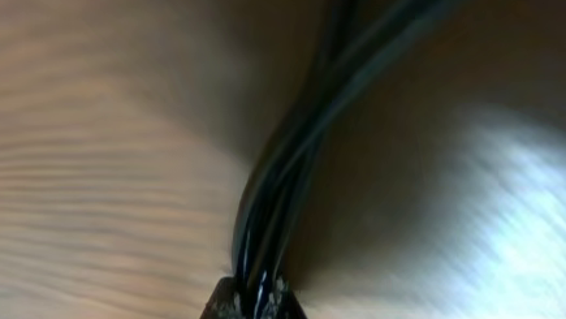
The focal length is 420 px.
The distance between the camera and the spot at pixel 81,94 comes out to 81 millimeters.
The spot at pixel 551,263 has a depth from the camera of 68 millimeters.
The spot at pixel 163,68 lies at a distance from the spot at pixel 47,99 of about 34 millimeters.
Seen from the camera, the spot at pixel 44,50 lies at a depth of 78 millimeters.
